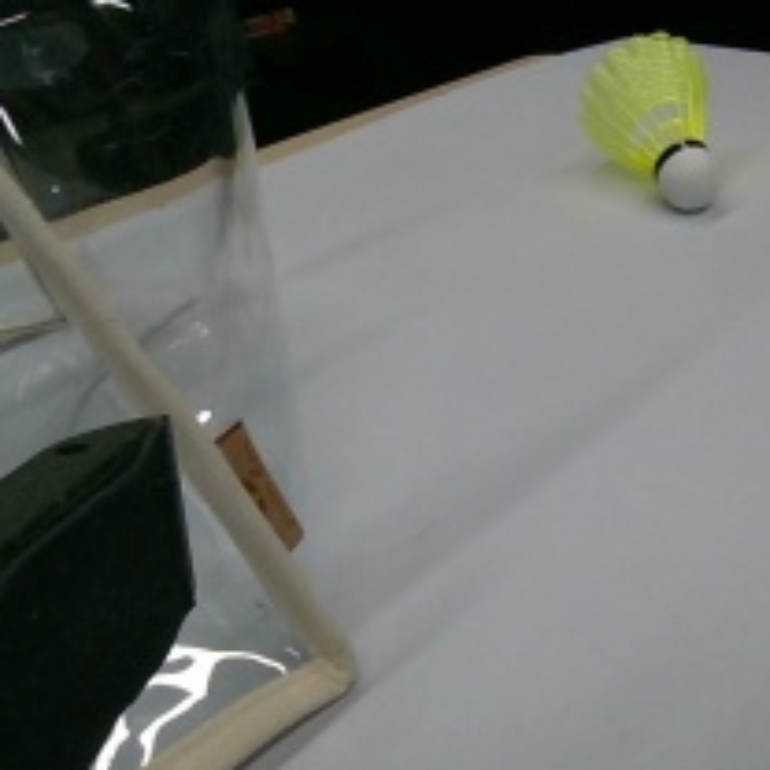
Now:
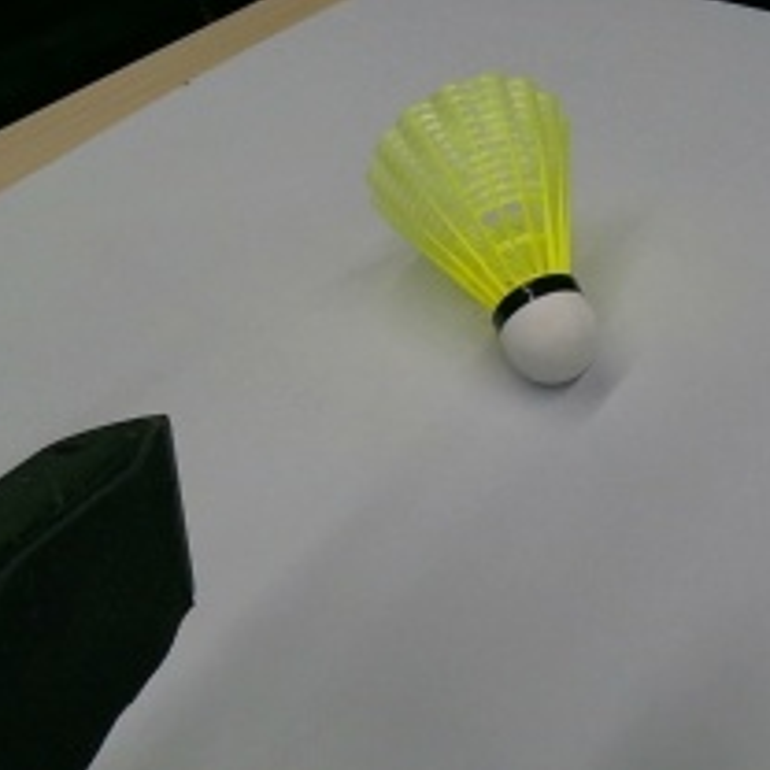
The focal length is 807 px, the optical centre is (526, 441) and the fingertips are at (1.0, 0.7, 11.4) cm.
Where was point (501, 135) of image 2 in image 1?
[666, 63]
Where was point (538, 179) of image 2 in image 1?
[687, 90]
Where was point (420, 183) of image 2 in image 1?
[615, 94]
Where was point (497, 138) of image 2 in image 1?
[663, 65]
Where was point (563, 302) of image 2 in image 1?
[698, 154]
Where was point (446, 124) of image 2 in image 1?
[633, 57]
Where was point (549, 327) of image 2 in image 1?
[689, 165]
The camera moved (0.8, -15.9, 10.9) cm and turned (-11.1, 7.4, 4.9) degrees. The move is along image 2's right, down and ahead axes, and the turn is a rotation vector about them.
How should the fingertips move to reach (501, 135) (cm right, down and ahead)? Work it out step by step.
In image 1: (666, 63)
Lens distortion: small
Without the rotation = (666, 63) rotated by (11.1, -7.4, -4.9) degrees = (527, -151)
Shift in y = -151 − 135 = -286 px
Pixels from centre = -151 − 441 = -592 px
Depth = (focal length × move down − pixels from centre × move ahead) ÷ shift = (807 × (-15.9) − (-592) × 10.9) ÷ (-286) = (-12831.3 − (-6452.8)) ÷ (-286) = -6378.5 ÷ (-286) = 22.3 cm
Right of the camera = (x − centre x) × depth ÷ focal length = (501 − 526) × 22.3 ÷ 807 = -0.7 cm
Down from the camera = (y − centre y) × depth ÷ focal length = (135 − 441) × 22.3 ÷ 807 = -8.5 cm
Offset = (right, down, depth) − fingertips = (-0.7, -8.5, 22.3) − (1.0, 0.7, 11.4) = (-1.7, -9.2, 10.9) cm
Between the fingers? no
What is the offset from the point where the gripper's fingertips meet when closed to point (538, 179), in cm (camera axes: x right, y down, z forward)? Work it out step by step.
In image 1: (687, 90)
Lens distortion: small
Without the rotation = (687, 90) rotated by (11.1, -7.4, -4.9) degrees = (552, -118)
Shift in y = -118 − 179 = -297 px
Pixels from centre = -118 − 441 = -559 px
Depth = (focal length × move down − pixels from centre × move ahead) ÷ shift = (807 × (-15.9) − (-559) × 10.9) ÷ (-297) = (-12831.3 − (-6093.1)) ÷ (-297) = -6738.2 ÷ (-297) = 22.7 cm
Right of the camera = (x − centre x) × depth ÷ focal length = (538 − 526) × 22.7 ÷ 807 = 0.3 cm
Down from the camera = (y − centre y) × depth ÷ focal length = (179 − 441) × 22.7 ÷ 807 = -7.4 cm
Offset = (right, down, depth) − fingertips = (0.3, -7.4, 22.7) − (1.0, 0.7, 11.4) = (-0.7, -8.1, 11.3) cm
Between the fingers? no
